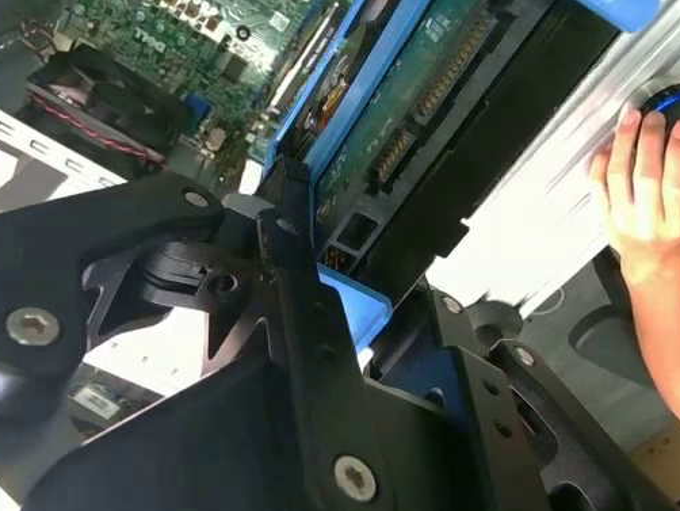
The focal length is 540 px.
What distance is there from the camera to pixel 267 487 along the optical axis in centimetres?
6.6

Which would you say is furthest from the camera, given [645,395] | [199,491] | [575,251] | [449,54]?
[645,395]

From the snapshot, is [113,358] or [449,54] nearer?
[449,54]

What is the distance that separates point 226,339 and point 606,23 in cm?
9.0

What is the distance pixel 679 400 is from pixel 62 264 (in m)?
0.773

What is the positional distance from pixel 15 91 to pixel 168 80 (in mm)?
139

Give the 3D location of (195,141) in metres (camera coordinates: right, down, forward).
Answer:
(-0.118, -0.093, 0.433)

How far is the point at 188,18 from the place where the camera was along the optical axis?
0.411 m

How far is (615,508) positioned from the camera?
0.093m

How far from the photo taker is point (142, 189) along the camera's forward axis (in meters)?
0.100

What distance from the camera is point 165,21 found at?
41.1 centimetres

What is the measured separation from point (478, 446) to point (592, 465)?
31 millimetres

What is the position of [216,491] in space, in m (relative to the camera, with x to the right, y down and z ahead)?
(-0.015, 0.028, 0.062)

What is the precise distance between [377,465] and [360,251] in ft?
0.206

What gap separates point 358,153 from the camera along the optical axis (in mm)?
130

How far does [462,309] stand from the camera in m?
0.132

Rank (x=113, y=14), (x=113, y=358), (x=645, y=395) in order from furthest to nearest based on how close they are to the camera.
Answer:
(x=645, y=395)
(x=113, y=358)
(x=113, y=14)

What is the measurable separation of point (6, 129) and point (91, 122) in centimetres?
4.8

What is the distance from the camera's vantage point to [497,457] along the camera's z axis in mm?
81

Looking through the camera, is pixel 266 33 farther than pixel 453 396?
Yes

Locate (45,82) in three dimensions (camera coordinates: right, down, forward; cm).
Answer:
(-18.2, -10.7, 31.6)

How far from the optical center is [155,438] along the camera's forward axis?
0.064 meters

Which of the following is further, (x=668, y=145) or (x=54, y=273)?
(x=668, y=145)
